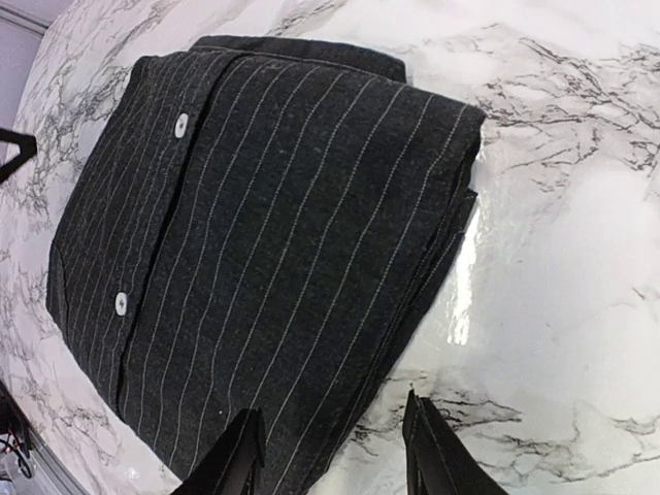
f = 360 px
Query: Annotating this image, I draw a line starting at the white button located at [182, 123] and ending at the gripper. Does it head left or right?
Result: right
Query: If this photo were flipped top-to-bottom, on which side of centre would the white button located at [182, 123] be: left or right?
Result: left
